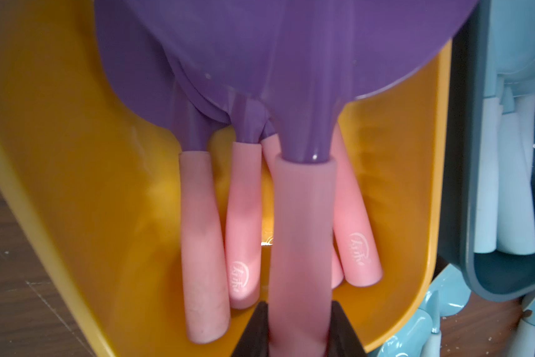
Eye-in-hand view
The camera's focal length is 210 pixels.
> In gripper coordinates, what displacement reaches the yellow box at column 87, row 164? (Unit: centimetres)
Left: 8.8 cm, up: 5.3 cm and forward: 2.0 cm
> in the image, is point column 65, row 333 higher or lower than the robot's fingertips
Lower
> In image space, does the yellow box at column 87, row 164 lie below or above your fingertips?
Above
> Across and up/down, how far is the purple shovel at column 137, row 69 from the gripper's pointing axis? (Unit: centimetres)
Left: 7.7 cm and up: 8.6 cm
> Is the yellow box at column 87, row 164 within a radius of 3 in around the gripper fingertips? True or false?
False
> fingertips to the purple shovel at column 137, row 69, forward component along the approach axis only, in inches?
2.0 in
